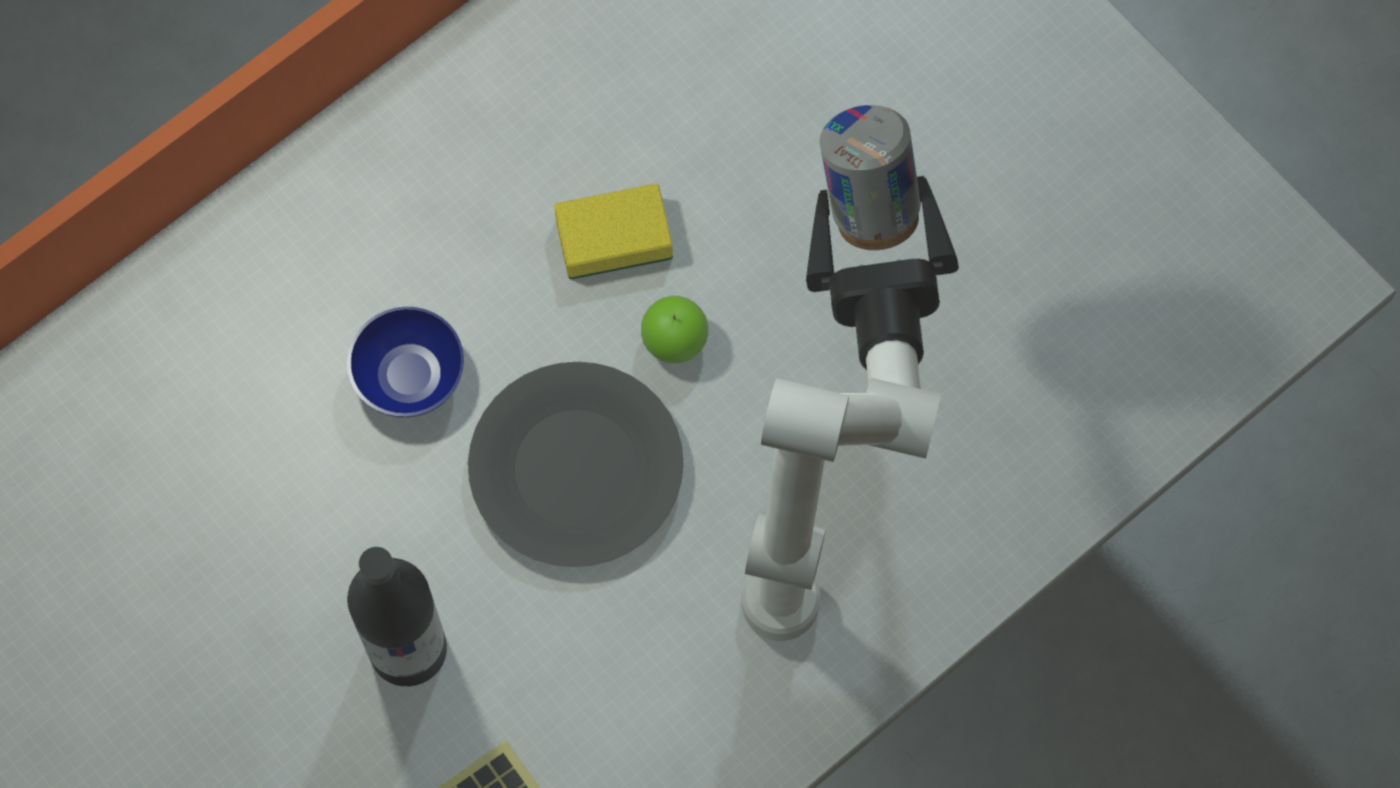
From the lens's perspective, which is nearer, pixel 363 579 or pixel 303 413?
pixel 363 579

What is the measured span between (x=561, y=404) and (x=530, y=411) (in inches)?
1.24

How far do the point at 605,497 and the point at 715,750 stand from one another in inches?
10.77

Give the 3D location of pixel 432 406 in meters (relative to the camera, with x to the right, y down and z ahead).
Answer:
(-0.262, 0.012, 2.913)

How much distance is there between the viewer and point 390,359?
296.9 cm

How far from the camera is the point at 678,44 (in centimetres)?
308.7

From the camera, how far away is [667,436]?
292.8 cm

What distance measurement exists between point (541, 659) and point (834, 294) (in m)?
0.496

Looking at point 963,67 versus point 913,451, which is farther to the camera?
point 963,67

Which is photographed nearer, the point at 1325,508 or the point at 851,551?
the point at 851,551

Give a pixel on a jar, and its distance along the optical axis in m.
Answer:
(871,176), 2.692 m

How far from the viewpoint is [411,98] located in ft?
10.061

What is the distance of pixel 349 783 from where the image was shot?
2.832 metres

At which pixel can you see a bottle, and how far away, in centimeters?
(396, 619), 267.0 centimeters

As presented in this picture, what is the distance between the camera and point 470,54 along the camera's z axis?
308.3 centimetres

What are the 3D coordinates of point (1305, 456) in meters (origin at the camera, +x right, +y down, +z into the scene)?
(0.737, 0.076, 3.622)

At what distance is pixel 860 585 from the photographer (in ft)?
9.502

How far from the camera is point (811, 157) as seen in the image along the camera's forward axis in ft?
9.990

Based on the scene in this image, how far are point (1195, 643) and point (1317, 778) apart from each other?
0.693 feet
